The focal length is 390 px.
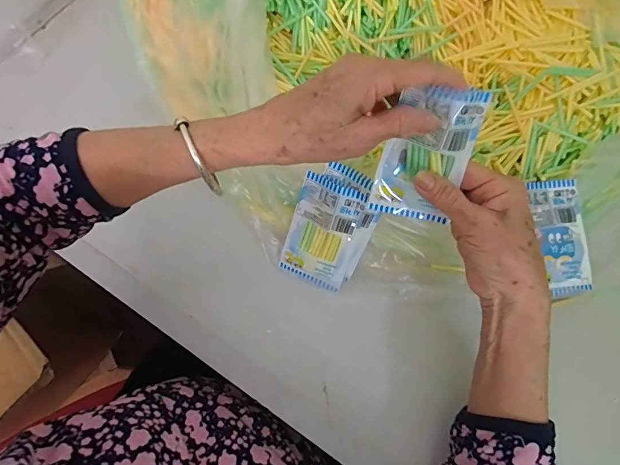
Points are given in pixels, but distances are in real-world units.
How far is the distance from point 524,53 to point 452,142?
223 mm

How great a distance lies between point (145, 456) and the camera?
0.276 meters

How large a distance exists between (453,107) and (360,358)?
24.3cm

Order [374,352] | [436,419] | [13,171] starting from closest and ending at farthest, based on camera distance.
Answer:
[13,171] < [436,419] < [374,352]

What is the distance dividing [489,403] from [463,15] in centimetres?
38.7

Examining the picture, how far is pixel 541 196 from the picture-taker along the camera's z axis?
362mm

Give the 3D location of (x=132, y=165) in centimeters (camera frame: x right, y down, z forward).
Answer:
(-11.4, -4.3, 25.7)

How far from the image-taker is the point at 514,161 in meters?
0.382

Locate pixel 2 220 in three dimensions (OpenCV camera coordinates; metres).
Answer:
(-0.197, -0.008, 0.260)

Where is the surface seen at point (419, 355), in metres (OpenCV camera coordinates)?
(0.102, 0.114, 0.361)

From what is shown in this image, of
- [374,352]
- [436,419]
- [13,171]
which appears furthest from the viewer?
[374,352]

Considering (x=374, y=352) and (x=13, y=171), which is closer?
(x=13, y=171)

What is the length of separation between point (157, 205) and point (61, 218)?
0.458ft

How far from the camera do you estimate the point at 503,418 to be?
0.264 metres

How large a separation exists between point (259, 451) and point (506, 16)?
0.506 metres

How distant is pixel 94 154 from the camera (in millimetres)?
256

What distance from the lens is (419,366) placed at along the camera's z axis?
14.06 inches

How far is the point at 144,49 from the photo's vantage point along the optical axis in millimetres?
412

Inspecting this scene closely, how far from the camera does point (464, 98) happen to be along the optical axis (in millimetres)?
254

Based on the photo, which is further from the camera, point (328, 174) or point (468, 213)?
point (328, 174)

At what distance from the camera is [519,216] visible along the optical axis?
0.268 m

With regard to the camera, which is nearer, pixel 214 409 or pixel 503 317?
pixel 503 317

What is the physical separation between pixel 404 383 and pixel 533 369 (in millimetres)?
127
